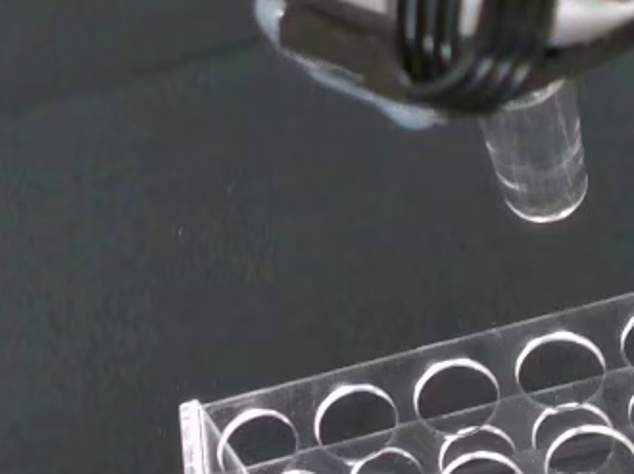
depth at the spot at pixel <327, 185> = 15.7 in
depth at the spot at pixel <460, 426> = 12.7 in
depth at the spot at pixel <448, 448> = 12.6 in
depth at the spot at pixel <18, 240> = 16.6 in
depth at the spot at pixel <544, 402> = 12.6 in
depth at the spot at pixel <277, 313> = 14.7 in
